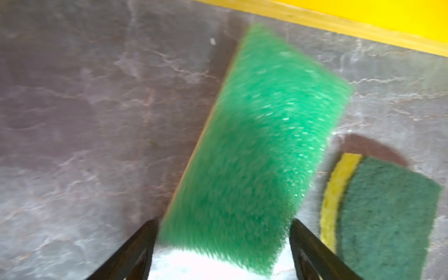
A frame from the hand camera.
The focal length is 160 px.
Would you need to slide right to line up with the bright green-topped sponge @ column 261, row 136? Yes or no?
Yes.
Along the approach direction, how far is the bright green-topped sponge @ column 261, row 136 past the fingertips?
Close to 0.017 m.
